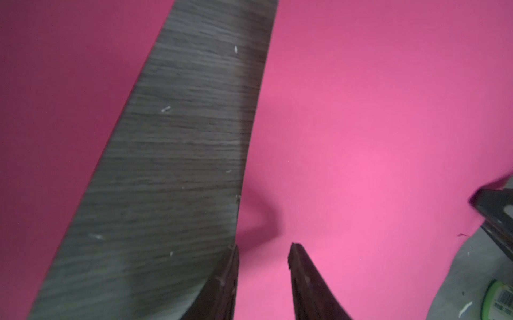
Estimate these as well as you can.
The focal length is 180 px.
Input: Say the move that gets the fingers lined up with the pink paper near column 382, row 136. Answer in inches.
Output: 2.7 inches right; 2.0 inches up
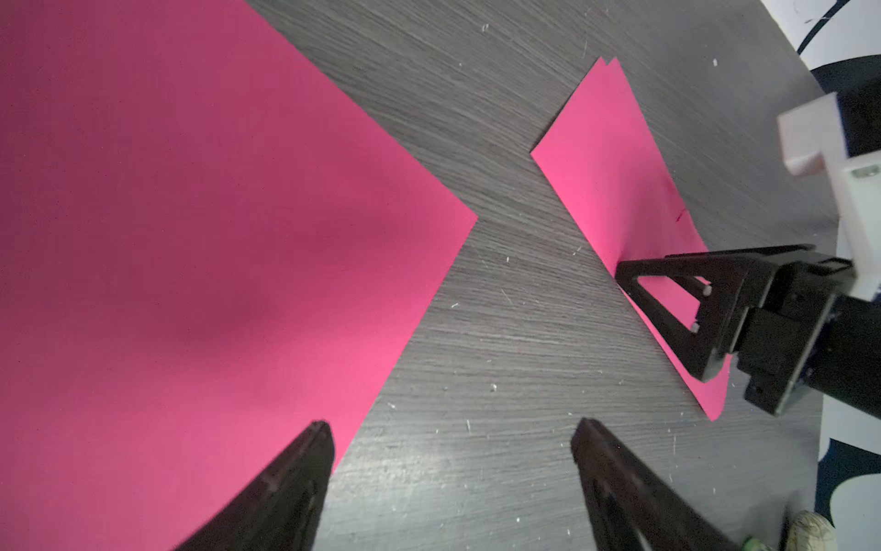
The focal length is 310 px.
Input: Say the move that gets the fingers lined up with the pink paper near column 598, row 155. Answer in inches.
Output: 4.2 inches right; 2.1 inches up
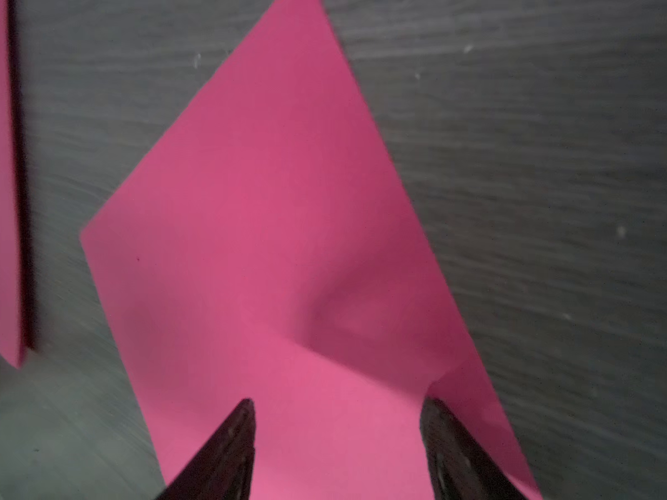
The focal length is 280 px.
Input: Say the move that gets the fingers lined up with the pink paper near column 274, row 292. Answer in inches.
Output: 1.3 inches left; 0.8 inches up
